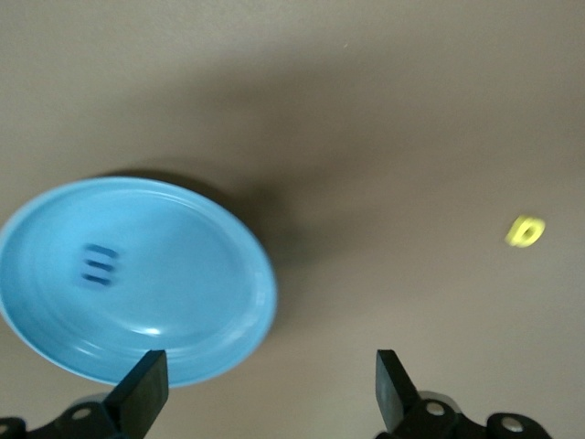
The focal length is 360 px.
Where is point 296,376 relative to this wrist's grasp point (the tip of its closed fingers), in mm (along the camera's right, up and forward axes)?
(12, -95, 198)

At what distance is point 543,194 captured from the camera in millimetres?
296

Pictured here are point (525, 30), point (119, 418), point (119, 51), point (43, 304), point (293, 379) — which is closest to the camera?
point (119, 418)

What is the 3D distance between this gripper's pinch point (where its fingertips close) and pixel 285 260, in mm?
135

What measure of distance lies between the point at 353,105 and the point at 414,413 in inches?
7.73

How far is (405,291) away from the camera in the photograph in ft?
1.072

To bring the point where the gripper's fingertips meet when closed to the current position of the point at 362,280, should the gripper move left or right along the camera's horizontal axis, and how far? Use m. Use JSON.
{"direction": "right", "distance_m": 0.070}

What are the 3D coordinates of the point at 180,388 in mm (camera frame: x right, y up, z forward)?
(-115, -164, 351)

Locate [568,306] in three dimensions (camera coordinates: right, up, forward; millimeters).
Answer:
(283, -86, 365)

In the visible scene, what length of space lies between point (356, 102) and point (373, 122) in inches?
0.73

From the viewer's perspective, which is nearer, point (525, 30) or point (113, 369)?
point (525, 30)

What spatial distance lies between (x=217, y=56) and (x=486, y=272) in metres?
0.293

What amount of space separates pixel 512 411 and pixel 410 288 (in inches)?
10.42

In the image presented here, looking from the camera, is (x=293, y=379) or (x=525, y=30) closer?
(x=525, y=30)

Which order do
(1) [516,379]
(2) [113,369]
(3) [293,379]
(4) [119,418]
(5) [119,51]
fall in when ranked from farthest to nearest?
(1) [516,379] > (3) [293,379] > (2) [113,369] > (5) [119,51] > (4) [119,418]

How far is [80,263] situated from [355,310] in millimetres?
233

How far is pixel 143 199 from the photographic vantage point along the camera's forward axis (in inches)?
9.74

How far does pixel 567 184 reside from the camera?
29.4cm

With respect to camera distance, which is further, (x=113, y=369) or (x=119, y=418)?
(x=113, y=369)

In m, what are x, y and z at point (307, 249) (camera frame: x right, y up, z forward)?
(0.010, -0.021, 0.293)

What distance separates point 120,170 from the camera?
24.5 centimetres

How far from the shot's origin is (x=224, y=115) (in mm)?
236

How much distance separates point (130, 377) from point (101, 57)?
187mm

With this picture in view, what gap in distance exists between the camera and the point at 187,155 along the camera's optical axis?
0.805ft

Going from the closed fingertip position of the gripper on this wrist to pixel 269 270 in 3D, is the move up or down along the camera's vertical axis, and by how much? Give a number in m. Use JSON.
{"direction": "up", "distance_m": 0.028}

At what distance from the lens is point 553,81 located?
0.253 metres

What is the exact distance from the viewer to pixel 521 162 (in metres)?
0.279
